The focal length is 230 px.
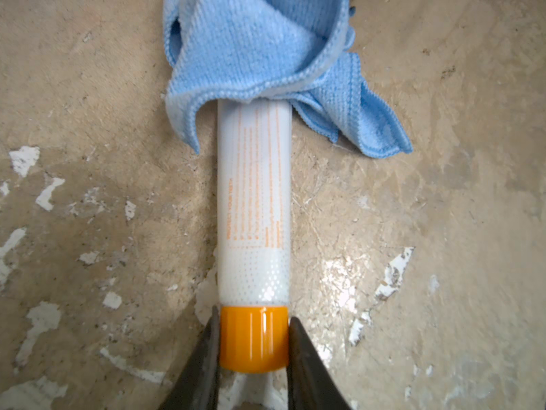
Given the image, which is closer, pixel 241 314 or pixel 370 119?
pixel 241 314

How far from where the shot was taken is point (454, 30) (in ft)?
0.629

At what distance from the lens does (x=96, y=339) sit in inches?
3.73

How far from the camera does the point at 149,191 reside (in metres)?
0.115

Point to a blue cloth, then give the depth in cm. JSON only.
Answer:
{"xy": [260, 53], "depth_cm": 9.1}

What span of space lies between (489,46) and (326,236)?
0.683ft

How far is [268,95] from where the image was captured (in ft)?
0.342

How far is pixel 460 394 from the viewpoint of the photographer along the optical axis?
120mm

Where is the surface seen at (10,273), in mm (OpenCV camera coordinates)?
(-118, 29, 94)

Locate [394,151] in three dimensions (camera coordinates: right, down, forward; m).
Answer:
(0.074, -0.031, 0.147)

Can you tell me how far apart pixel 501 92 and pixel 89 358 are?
297 millimetres

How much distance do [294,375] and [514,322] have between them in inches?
5.29

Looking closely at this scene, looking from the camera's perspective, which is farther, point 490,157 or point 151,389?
point 490,157

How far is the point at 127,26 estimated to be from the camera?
0.452 ft

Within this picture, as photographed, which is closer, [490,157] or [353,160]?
[353,160]

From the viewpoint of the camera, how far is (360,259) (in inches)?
5.01

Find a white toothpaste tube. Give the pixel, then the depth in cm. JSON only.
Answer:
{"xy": [253, 198], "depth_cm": 9.9}

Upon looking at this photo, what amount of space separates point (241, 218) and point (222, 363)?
5.2 centimetres

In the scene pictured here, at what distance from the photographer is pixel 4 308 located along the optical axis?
3.57 inches
